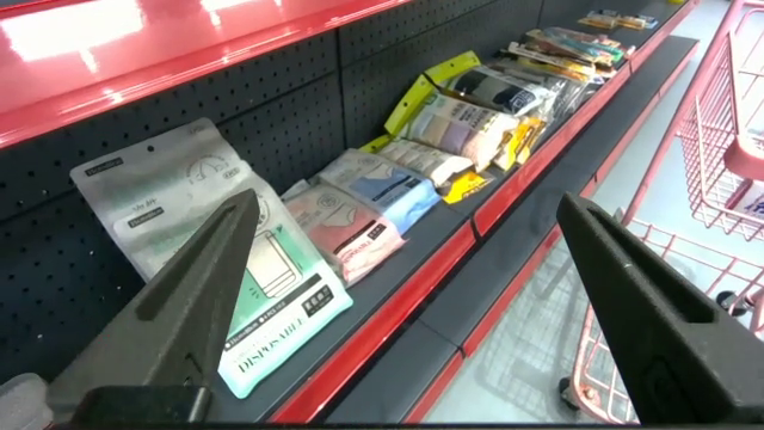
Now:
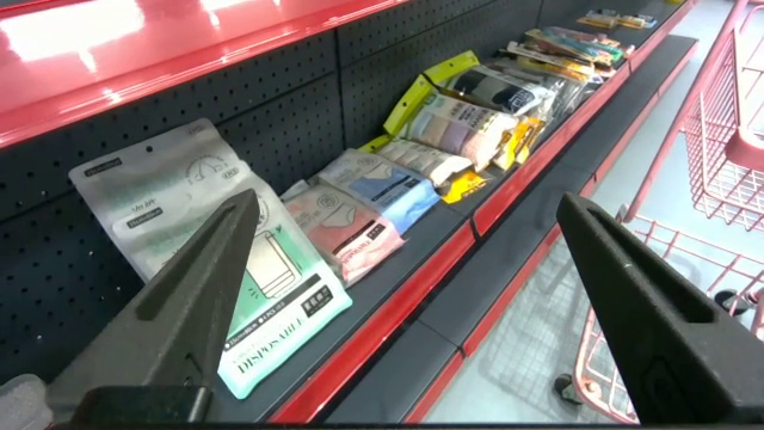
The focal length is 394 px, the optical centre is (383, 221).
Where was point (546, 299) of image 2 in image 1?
[542, 304]
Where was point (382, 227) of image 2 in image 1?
[383, 227]
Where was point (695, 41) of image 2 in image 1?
[696, 41]
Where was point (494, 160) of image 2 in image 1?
[495, 161]
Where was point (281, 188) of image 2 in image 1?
[281, 187]
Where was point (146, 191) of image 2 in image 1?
[147, 191]
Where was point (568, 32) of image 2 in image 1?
[569, 33]
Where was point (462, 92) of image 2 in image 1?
[463, 92]
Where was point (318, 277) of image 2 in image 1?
[318, 277]
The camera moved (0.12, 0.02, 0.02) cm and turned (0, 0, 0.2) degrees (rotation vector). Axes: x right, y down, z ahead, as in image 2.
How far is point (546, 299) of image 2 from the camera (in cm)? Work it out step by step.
In image 1: (542, 304)
Lens distortion: small
With the camera's turn undone = (542, 304) rotated by (0, 0, -0.2) degrees = (542, 303)
Disparity in x = 542 − 546 = -4 px, too small to triangulate
Estimated depth ≈ 112.0 cm
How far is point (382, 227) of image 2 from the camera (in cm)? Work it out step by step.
In image 1: (383, 227)
Lens distortion: small
With the camera's turn undone = (383, 227) rotated by (0, 0, -0.2) degrees = (383, 227)
Disparity in x = 383 − 382 = 1 px, too small to triangulate
Estimated depth ≈ 58.1 cm
